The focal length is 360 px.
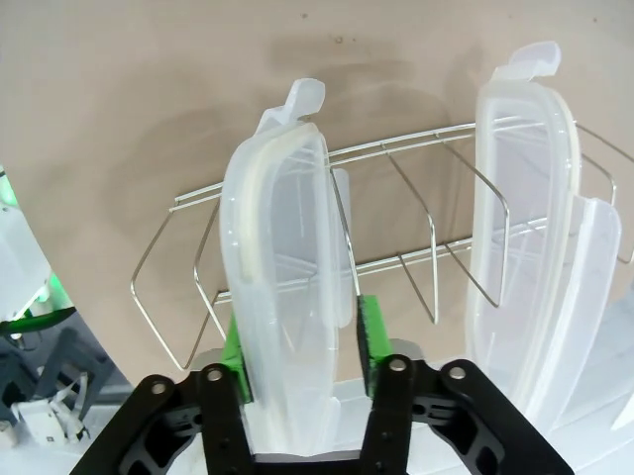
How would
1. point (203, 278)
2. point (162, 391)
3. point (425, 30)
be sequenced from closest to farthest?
point (162, 391), point (425, 30), point (203, 278)

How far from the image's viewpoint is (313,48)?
0.208 meters

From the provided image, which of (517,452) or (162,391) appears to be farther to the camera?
(162,391)

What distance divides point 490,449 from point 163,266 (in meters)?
0.267

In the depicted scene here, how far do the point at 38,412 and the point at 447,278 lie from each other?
1840 mm

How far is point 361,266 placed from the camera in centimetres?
27.3

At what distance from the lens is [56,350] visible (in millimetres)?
1504

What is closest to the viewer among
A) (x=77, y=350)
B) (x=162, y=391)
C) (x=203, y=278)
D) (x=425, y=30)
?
(x=162, y=391)

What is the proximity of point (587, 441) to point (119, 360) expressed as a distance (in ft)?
4.936

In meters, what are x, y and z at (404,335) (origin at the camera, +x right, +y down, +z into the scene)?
(0.074, 0.082, 0.305)

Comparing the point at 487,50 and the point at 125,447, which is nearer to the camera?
the point at 125,447

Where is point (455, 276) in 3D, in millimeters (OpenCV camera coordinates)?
(109, 27, 279)

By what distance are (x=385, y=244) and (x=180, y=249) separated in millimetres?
159

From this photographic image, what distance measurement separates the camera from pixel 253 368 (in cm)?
11.4

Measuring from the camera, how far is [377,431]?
78 millimetres

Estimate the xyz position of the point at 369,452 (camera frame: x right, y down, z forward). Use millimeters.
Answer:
(11, 48, 73)

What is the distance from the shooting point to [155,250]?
270 millimetres

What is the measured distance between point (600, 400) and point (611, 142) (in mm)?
1455

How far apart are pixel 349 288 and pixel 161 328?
0.581ft

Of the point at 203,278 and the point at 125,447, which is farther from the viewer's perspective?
the point at 203,278

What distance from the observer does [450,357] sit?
32.0 centimetres

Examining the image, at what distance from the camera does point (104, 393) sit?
1.766 m

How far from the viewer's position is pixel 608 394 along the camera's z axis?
1071mm
